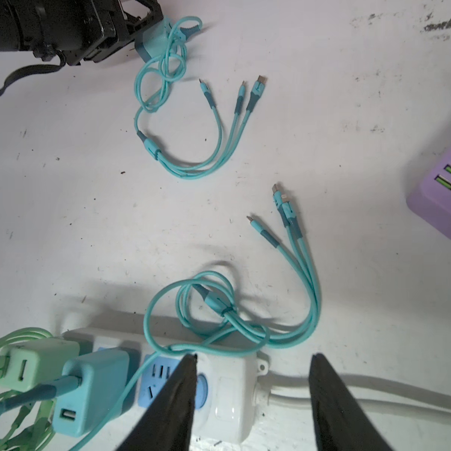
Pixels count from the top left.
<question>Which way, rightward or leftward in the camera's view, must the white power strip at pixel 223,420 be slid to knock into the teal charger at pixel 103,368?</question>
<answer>Leftward</answer>
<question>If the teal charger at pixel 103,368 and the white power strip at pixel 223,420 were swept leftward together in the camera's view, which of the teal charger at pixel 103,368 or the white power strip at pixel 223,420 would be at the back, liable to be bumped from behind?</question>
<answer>The white power strip</answer>
